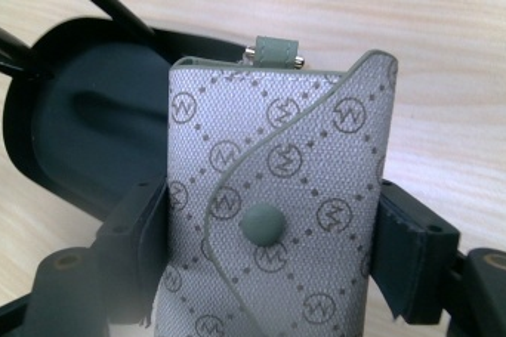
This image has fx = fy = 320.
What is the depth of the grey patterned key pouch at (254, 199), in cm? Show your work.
Physical span ≈ 5.1 cm
Endpoints: (170, 194), (374, 207)
Apparent span = √((374 - 170)² + (207 - 194)²) = 204 px
Depth = focal length · physical span / apparent span = 320 · 5.1 / 204 = 8.0 cm
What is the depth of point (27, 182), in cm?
31.4
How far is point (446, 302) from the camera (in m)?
0.067
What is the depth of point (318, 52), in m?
0.228
